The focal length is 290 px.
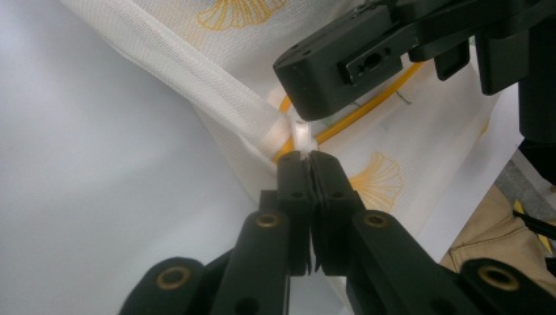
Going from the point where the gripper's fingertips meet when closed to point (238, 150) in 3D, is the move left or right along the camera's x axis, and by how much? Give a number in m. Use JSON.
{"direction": "left", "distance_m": 0.029}

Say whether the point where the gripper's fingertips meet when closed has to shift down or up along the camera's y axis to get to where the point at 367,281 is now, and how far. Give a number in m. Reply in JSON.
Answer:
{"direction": "down", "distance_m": 0.021}

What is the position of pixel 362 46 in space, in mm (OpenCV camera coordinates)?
(29, -38, 98)

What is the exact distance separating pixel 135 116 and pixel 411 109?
18.2 centimetres

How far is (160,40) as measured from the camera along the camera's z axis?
90mm

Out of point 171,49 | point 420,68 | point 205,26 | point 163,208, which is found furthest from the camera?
point 420,68

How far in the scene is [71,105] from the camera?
0.417 ft

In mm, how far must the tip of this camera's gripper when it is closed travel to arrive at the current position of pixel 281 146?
17

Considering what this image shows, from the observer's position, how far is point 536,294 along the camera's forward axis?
0.172 ft

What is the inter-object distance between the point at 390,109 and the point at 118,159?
0.173 m

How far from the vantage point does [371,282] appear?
0.063 meters

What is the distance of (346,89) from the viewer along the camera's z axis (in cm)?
10.0

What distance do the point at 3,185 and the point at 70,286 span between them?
0.047m

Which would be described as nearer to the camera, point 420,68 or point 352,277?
point 352,277

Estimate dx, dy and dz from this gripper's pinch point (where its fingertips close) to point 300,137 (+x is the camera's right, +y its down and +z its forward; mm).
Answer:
(0, -16, 4)

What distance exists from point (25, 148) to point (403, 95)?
22.2 cm

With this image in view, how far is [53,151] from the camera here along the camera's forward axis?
12.0cm

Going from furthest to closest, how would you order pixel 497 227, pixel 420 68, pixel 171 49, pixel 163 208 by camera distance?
pixel 497 227 → pixel 420 68 → pixel 163 208 → pixel 171 49

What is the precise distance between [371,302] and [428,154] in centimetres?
16.5

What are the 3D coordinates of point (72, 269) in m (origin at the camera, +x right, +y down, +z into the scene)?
(-0.081, 0.044, 0.111)

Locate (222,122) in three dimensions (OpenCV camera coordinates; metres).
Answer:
(-0.021, -0.013, 0.109)

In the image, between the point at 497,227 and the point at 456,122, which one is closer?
the point at 456,122

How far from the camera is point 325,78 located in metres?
0.099

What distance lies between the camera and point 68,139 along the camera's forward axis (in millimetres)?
123

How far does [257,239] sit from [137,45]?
0.073 meters

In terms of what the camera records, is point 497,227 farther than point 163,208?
Yes

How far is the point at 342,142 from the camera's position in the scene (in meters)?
0.180
